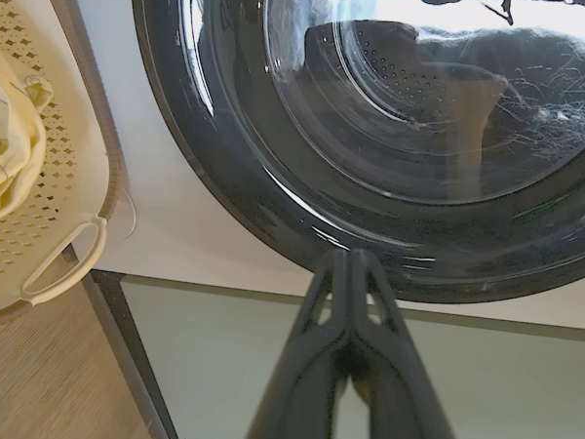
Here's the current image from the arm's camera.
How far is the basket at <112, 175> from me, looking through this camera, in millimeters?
532 mm
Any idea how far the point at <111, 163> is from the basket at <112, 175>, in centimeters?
1.3 cm
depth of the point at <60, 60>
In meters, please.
0.469 m
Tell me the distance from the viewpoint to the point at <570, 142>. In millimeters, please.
387 mm
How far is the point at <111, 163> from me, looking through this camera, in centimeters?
52.9 cm
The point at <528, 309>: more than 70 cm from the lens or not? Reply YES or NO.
NO
